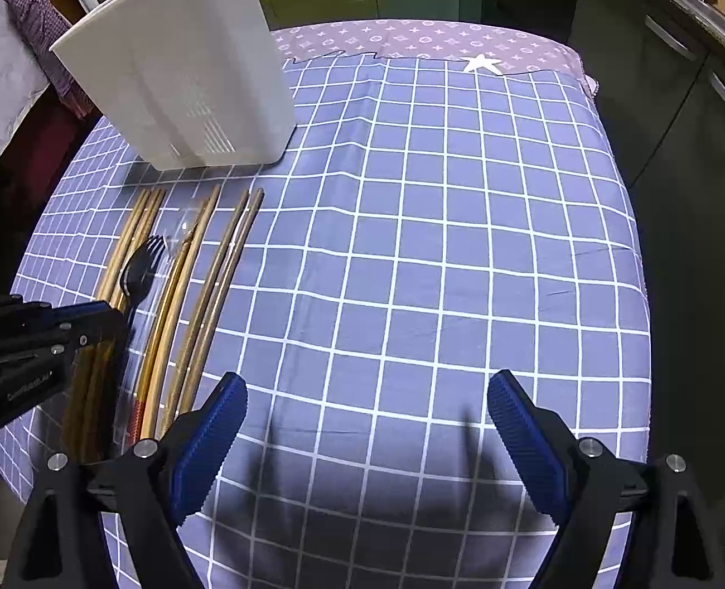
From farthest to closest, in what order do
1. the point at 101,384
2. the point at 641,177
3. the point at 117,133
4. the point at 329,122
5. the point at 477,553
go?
the point at 641,177 > the point at 117,133 > the point at 329,122 > the point at 101,384 > the point at 477,553

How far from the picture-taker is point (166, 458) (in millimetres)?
69

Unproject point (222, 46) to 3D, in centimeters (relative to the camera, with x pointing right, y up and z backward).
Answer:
(-7.3, 12.9, -13.4)

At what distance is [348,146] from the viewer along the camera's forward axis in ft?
0.737

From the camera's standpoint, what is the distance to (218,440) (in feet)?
0.294

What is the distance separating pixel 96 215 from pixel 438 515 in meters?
0.363

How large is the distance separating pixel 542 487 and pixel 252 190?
0.760ft

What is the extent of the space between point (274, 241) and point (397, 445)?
0.448ft

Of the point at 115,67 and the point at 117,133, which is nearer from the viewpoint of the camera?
the point at 115,67

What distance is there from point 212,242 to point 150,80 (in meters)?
0.119

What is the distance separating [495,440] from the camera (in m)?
0.147

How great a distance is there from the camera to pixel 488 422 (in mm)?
151

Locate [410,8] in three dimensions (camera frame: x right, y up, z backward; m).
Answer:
(0.232, 1.374, -1.214)

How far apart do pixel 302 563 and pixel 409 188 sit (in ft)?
0.736

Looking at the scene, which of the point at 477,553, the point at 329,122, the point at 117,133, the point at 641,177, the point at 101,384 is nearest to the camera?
the point at 477,553

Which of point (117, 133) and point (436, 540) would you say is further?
point (117, 133)

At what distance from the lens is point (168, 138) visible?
0.678 ft

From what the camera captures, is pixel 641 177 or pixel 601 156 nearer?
pixel 601 156

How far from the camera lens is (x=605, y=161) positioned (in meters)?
0.195

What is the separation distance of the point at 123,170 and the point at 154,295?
0.170 meters

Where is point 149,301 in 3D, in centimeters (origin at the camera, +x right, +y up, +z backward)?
(-14.6, -0.5, -20.4)

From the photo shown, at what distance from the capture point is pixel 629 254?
0.168 meters

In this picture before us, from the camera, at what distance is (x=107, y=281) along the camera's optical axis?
0.212 meters
